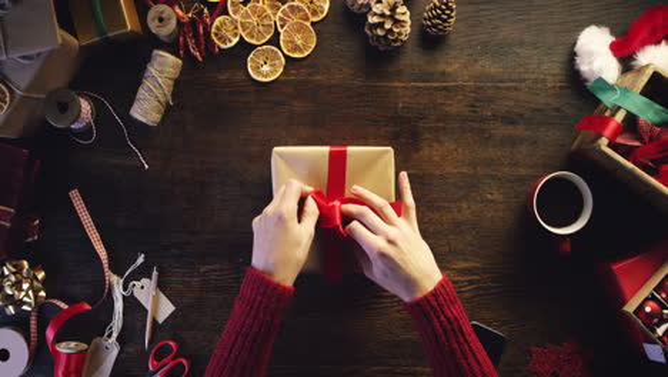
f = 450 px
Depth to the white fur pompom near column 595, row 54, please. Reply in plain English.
The camera is separated from the white fur pompom near column 595, row 54 by 76.3 cm.
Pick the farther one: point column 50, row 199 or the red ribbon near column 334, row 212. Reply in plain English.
Of point column 50, row 199 and the red ribbon near column 334, row 212, the one sitting further away is point column 50, row 199.
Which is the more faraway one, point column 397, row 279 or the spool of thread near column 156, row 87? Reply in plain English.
Between the spool of thread near column 156, row 87 and point column 397, row 279, the one that lies farther from the camera is the spool of thread near column 156, row 87.
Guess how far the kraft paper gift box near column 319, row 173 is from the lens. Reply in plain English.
The kraft paper gift box near column 319, row 173 sits 69.0 cm from the camera.
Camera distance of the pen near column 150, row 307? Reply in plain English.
The depth of the pen near column 150, row 307 is 74.6 cm.
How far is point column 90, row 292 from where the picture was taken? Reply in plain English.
The z-distance from the camera to point column 90, row 292 is 76.9 cm.
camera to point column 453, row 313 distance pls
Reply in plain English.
From the viewpoint of this photo, point column 453, row 313 is 58.7 cm away.
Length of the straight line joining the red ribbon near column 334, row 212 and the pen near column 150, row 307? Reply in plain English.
The red ribbon near column 334, row 212 and the pen near column 150, row 307 are 37.2 cm apart.
